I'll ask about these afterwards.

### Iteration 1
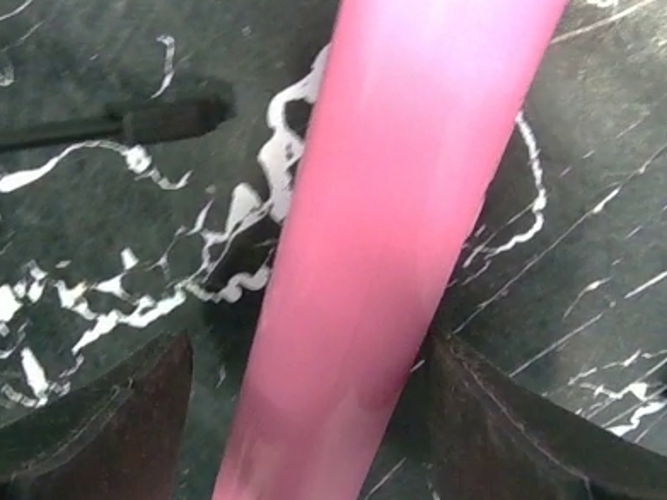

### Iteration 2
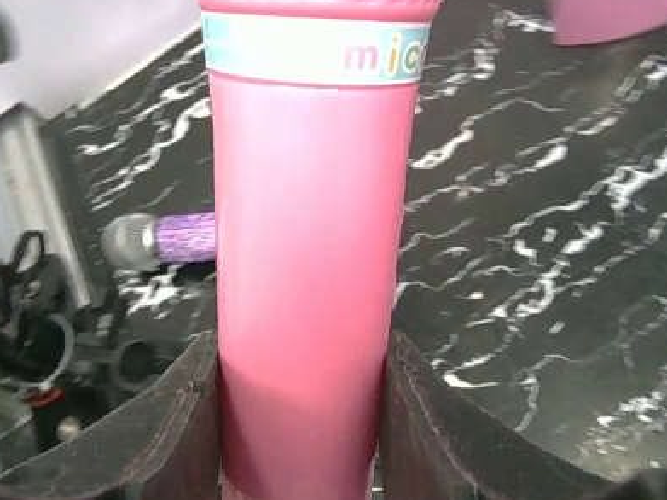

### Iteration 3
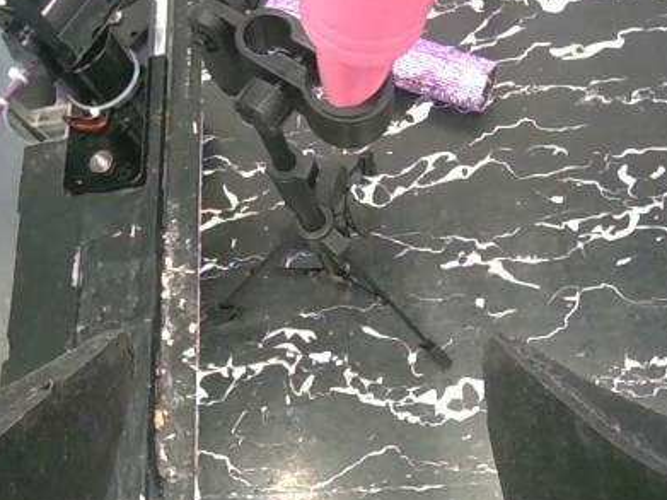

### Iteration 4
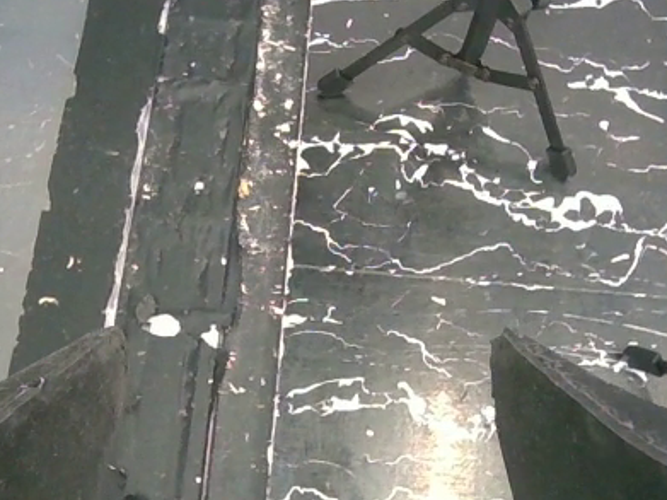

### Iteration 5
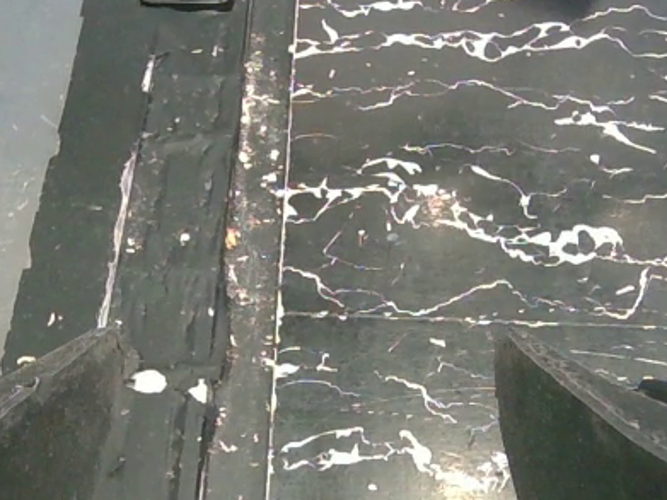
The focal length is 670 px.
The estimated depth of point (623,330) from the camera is 38 centimeters.
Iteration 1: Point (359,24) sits 10 centimeters from the camera.
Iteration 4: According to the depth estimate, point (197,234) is 41 centimeters from the camera.
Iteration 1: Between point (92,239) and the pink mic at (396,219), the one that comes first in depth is the pink mic at (396,219).
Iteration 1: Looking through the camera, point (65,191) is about 16 centimeters away.
